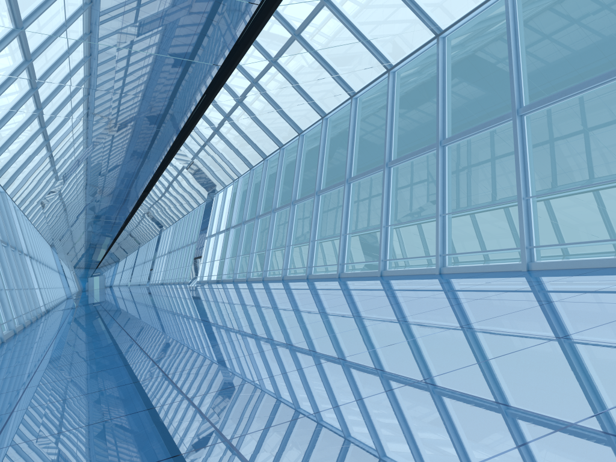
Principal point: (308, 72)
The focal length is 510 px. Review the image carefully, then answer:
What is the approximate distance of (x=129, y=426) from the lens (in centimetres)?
266

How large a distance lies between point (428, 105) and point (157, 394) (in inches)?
1798

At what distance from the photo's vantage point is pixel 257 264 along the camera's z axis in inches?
1312

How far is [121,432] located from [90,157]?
12060 millimetres

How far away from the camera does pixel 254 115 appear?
11.9 m

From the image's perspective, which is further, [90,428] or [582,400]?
[90,428]

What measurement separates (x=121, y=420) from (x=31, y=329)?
36.2 ft

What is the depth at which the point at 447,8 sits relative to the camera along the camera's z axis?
889 centimetres

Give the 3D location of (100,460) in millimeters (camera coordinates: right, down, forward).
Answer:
(-902, 1685, 2210)

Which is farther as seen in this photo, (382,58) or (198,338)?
(382,58)

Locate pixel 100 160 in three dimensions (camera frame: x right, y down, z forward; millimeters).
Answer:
(-5648, 2416, 13881)

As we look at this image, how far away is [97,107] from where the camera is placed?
9.78 meters

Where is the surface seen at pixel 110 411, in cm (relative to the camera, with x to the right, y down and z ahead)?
(-117, 202, 303)

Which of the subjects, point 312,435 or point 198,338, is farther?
point 198,338

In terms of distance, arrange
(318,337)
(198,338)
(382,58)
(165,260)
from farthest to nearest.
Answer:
1. (165,260)
2. (382,58)
3. (198,338)
4. (318,337)

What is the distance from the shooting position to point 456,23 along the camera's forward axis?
10.1 m

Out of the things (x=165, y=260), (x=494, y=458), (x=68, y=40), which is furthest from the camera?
(x=165, y=260)

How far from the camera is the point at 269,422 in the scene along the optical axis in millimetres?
2347

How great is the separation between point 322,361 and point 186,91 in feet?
19.9

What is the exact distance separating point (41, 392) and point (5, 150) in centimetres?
1079

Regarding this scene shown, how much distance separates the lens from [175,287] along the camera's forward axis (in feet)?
84.8

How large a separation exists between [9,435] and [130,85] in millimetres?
6226

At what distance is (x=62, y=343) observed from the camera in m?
7.43
